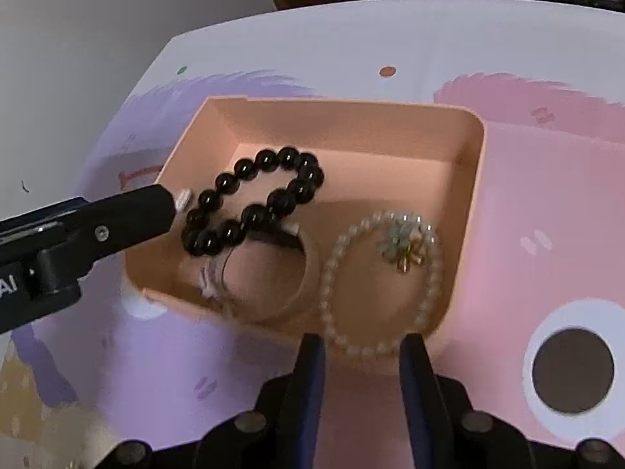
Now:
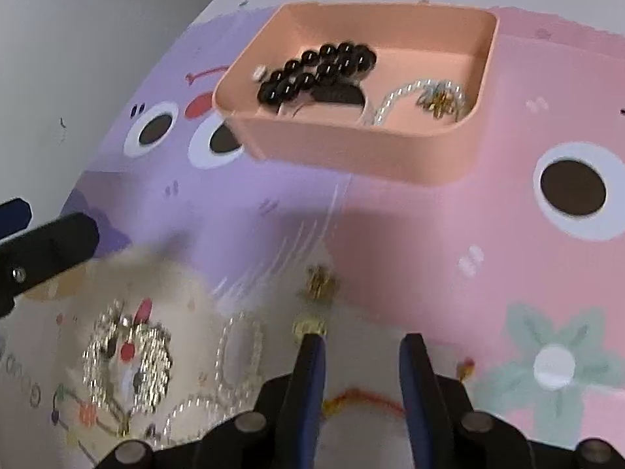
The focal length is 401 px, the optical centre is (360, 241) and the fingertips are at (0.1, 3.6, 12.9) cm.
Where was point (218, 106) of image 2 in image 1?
[129, 274]
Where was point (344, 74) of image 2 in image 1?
[280, 215]
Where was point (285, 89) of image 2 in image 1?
[207, 242]
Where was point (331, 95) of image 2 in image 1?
[265, 244]
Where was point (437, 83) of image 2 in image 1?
[403, 219]
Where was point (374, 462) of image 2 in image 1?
out of view
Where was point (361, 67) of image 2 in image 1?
[304, 199]
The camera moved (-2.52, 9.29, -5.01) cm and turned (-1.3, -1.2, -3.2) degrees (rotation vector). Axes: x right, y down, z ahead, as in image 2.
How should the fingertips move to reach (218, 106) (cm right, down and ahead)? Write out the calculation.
In image 1: (129, 274)
Lens distortion: too large to triangulate
Depth ≈ 24.3 cm
Right of the camera ≈ -9.4 cm
Down from the camera ≈ -8.9 cm
Offset = (right, down, depth) - fingertips = (-9.4, -8.9, 24.3) - (0.1, 3.6, 12.9) = (-9.5, -12.5, 11.4) cm
Would the fingertips close on that exact spot? no
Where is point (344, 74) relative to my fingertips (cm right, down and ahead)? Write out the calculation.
In image 1: (280, 215)
Lens distortion: too large to triangulate
Depth ≈ 25.3 cm
Right of the camera ≈ -1.1 cm
Down from the camera ≈ -11.3 cm
Offset = (right, down, depth) - fingertips = (-1.1, -11.3, 25.3) - (0.1, 3.6, 12.9) = (-1.2, -14.9, 12.4) cm
Would the fingertips close on that exact spot? no
